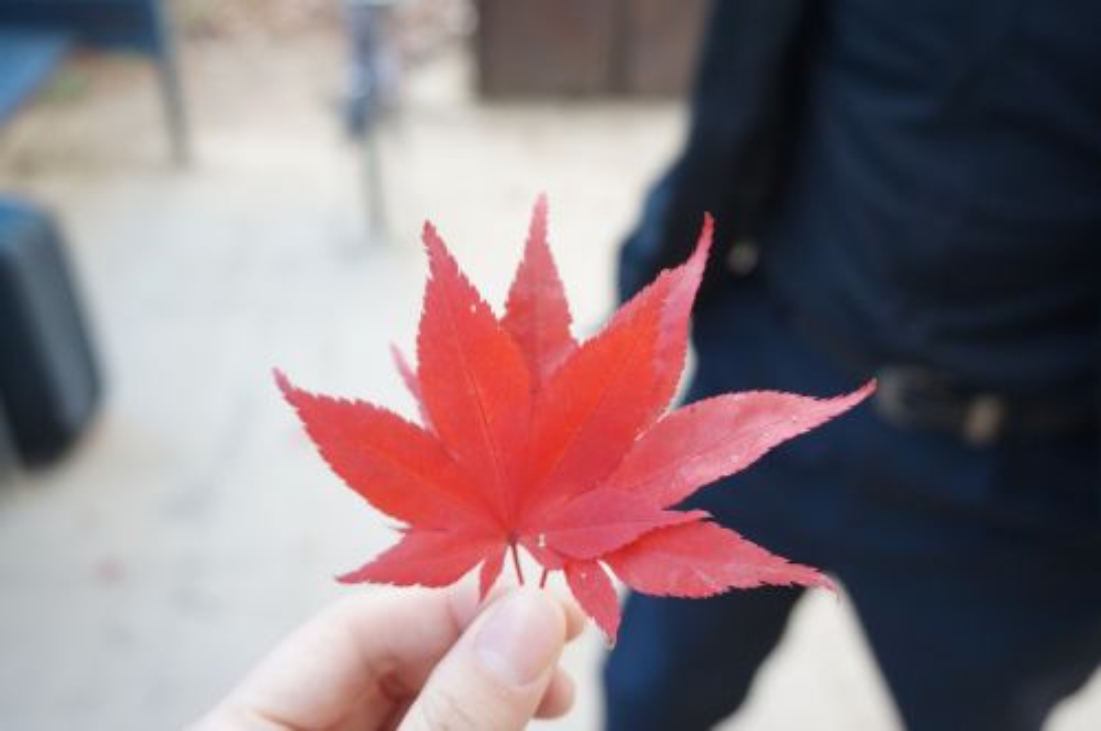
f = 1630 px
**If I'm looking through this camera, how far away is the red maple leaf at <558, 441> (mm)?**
It's about 239 mm away.

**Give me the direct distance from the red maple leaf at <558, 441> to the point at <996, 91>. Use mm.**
That's roughly 134 mm.

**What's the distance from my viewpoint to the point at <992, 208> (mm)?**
Close to 327 mm.

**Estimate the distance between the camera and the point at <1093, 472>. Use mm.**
That's 342 mm.

